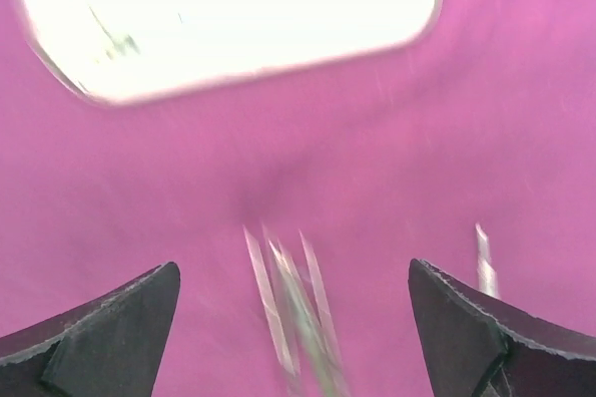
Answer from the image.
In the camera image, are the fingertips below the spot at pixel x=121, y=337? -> no
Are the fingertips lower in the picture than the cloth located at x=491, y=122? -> yes
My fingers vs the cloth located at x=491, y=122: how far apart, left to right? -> right by 132 mm
